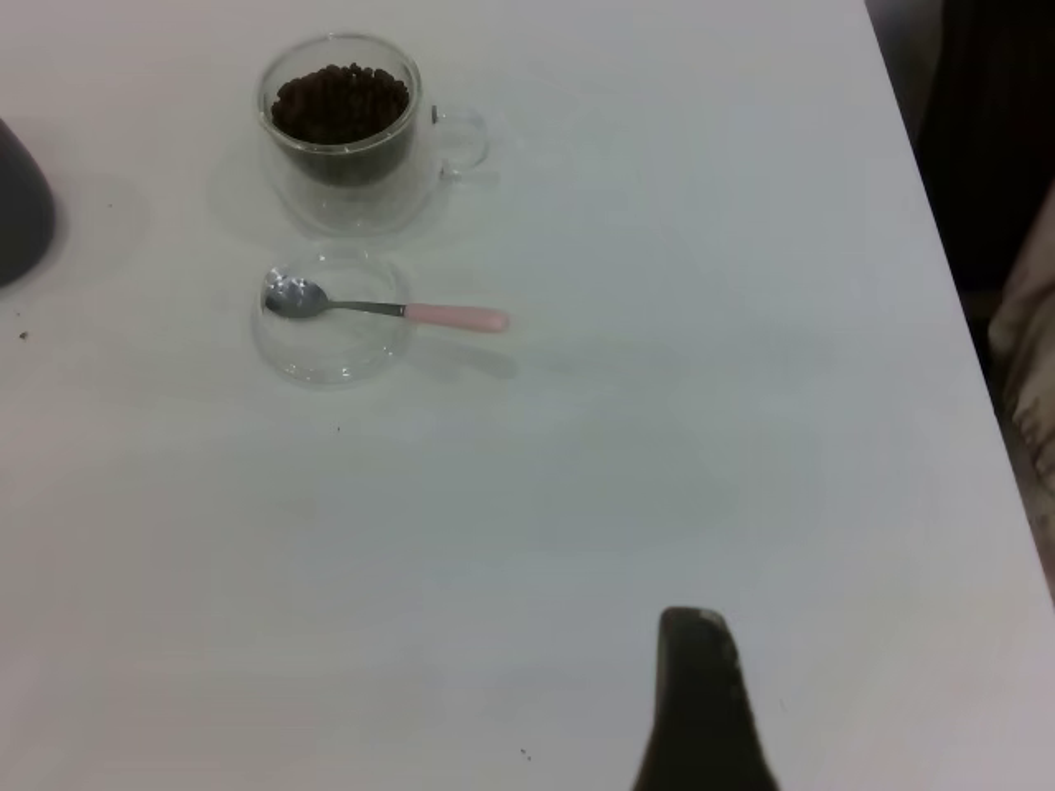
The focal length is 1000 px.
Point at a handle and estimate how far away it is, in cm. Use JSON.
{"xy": [482, 320], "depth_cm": 54.9}
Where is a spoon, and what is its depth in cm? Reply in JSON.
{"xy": [294, 297], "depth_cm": 55.2}
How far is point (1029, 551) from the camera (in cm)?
48.5
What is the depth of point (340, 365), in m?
0.54
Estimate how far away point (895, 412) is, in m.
0.52
